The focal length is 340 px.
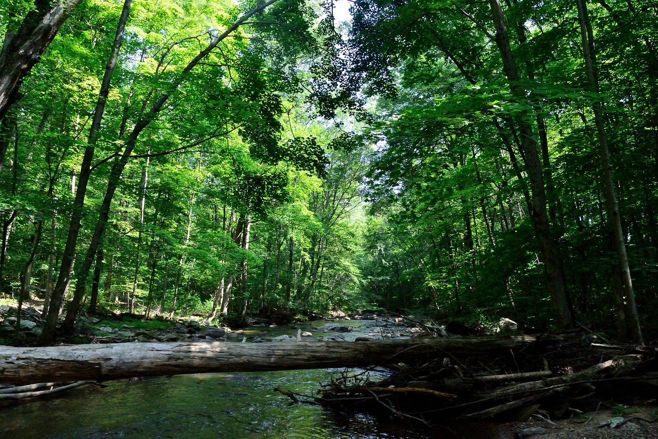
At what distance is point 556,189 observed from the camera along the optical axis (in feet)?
22.3

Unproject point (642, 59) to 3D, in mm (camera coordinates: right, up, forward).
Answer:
(5742, 2925, 6168)

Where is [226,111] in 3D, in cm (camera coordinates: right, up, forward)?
(-250, 264, 827)

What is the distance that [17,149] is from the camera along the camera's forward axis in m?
8.95

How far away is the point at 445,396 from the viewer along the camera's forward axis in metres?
4.52

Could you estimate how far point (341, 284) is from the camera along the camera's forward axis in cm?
3291

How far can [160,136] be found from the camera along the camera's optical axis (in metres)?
12.1

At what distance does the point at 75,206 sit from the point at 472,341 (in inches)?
335

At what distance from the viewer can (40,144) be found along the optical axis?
9516mm

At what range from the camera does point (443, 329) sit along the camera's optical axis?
7574mm

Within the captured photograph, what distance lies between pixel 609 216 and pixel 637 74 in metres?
3.13

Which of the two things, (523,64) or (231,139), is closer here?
(523,64)

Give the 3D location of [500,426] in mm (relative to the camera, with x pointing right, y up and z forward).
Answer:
(2247, -2715, 4418)

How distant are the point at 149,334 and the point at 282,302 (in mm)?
14349

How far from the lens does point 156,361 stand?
12.9 ft

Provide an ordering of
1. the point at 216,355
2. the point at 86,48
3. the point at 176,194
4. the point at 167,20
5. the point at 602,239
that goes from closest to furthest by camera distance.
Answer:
the point at 216,355 → the point at 602,239 → the point at 86,48 → the point at 167,20 → the point at 176,194

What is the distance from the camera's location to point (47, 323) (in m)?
7.95

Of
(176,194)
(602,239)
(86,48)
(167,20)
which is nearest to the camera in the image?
(602,239)

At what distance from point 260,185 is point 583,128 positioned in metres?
8.60

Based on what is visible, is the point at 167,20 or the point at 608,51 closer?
the point at 608,51

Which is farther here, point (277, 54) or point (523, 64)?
point (277, 54)

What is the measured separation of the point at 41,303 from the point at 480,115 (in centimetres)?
2119

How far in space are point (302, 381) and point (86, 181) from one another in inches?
288
